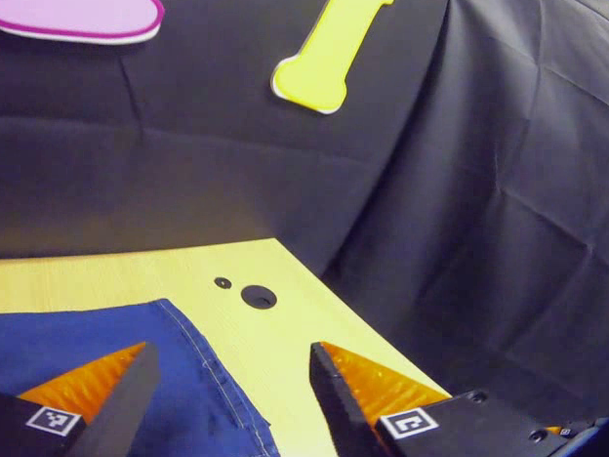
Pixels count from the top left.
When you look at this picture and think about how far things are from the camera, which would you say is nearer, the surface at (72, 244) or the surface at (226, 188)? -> surface at (72, 244)
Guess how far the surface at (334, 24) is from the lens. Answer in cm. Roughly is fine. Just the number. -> 31
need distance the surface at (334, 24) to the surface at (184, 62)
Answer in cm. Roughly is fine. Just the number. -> 20
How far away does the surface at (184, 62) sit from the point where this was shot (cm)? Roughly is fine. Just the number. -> 23
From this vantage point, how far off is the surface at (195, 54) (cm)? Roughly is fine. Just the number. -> 23
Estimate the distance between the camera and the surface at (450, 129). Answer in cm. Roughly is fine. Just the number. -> 53
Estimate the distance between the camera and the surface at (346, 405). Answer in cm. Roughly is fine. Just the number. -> 9
